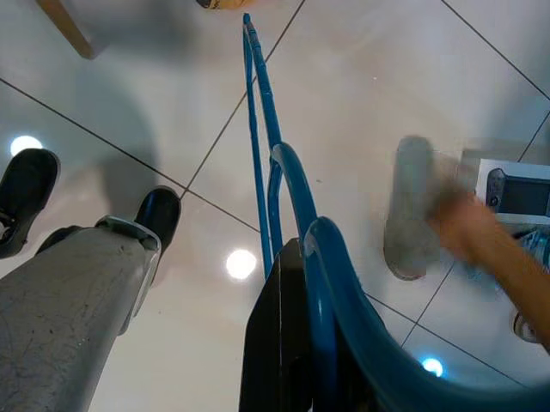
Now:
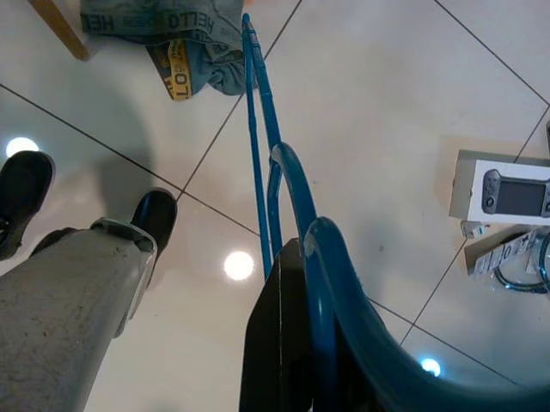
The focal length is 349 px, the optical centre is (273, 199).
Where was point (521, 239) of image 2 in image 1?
[525, 238]
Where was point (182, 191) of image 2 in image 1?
[186, 190]
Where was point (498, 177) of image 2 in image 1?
[503, 176]
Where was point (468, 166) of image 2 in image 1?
[472, 165]
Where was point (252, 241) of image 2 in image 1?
[255, 239]
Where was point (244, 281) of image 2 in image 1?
[246, 280]
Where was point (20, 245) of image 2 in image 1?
[25, 242]
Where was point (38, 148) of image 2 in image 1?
[43, 145]
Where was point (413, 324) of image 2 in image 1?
[416, 322]
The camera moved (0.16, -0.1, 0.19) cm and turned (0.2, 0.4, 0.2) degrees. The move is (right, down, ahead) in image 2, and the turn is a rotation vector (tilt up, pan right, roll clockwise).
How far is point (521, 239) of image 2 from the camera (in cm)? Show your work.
Match in image 1: (525, 238)
Lens distortion: small
Without the rotation = (525, 238) rotated by (-0.2, -0.4, -0.2) degrees = (522, 238)
Parallax in x = 522 - 521 = 1 px, too small to triangulate
Estimated depth ≈ 77.7 cm
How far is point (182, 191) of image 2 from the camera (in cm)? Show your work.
Match in image 1: (186, 190)
Lens distortion: small
Without the rotation = (186, 190) rotated by (-0.2, -0.4, -0.2) degrees = (183, 192)
Parallax in x = 183 - 182 = 1 px, too small to triangulate
Estimated depth ≈ 64.1 cm
